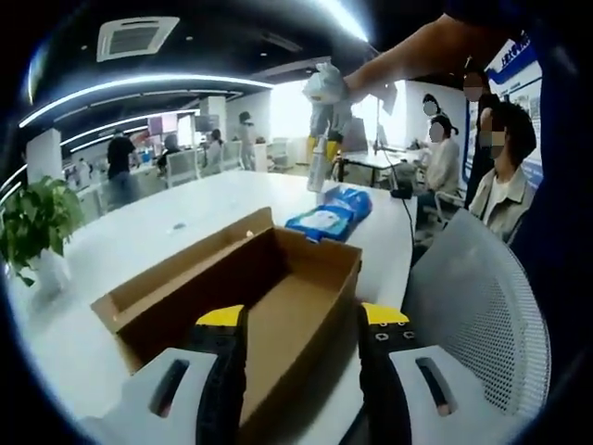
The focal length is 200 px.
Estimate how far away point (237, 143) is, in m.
3.033
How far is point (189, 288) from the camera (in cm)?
19.7
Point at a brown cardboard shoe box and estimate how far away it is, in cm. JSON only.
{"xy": [295, 283], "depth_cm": 32.1}
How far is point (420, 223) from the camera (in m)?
1.810
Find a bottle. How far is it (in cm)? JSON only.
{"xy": [318, 169], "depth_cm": 39.6}
